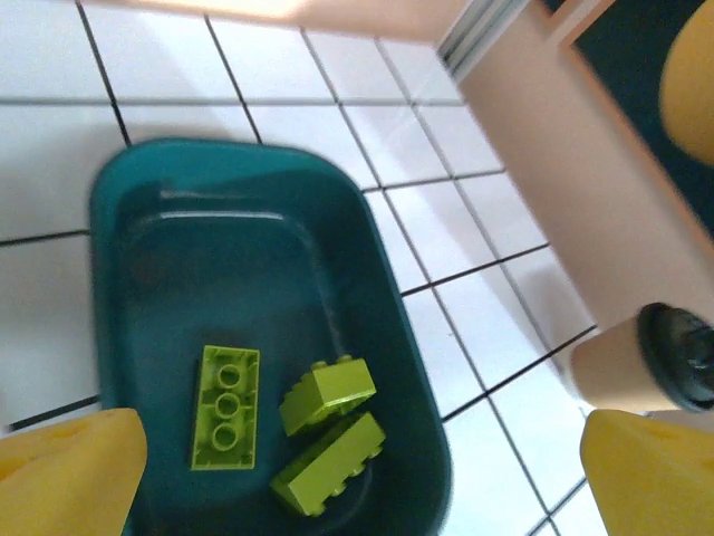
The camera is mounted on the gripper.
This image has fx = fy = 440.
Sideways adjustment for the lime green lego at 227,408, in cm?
From here, 7.3 cm left.
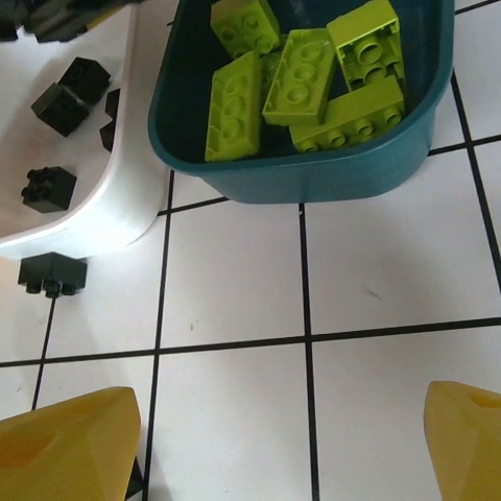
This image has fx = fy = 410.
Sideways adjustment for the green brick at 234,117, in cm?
From here, 2.3 cm left.
